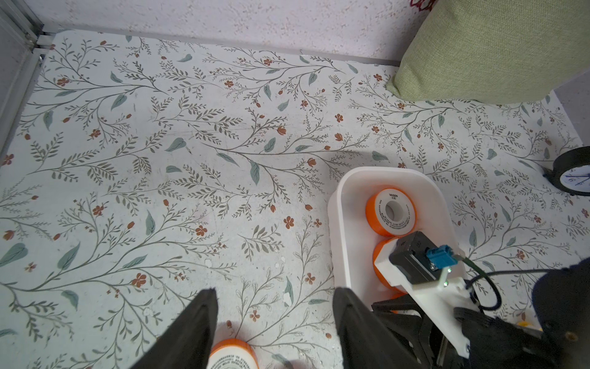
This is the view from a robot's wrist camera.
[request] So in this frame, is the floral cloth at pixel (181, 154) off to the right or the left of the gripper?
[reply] left
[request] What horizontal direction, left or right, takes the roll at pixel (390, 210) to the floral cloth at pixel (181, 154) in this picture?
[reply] left
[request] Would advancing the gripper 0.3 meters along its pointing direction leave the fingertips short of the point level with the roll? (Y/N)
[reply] N
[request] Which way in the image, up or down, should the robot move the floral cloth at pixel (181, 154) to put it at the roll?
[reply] down
